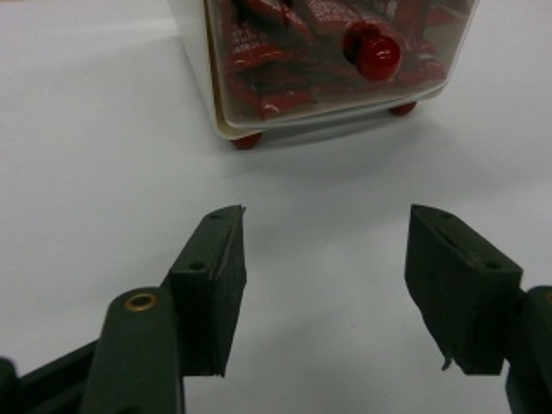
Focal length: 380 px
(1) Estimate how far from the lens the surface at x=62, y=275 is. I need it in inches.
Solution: 5.7
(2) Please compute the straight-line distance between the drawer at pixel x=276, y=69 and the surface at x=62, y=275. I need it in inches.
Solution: 4.6
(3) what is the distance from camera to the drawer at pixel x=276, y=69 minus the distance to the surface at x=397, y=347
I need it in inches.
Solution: 1.1
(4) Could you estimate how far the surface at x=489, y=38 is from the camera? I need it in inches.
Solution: 11.2
